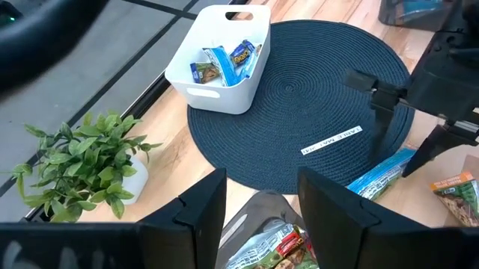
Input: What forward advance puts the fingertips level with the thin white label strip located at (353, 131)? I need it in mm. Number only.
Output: 253
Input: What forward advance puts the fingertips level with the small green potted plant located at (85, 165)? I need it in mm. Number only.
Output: 150
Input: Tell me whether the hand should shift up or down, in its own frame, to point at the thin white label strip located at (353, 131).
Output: down
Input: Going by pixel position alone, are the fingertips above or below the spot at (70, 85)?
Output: below
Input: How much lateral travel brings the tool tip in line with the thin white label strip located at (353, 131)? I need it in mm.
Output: right 160
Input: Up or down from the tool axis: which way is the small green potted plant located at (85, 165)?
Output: down
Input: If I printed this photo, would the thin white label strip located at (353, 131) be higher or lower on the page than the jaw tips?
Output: higher
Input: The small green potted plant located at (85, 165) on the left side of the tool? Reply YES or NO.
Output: YES
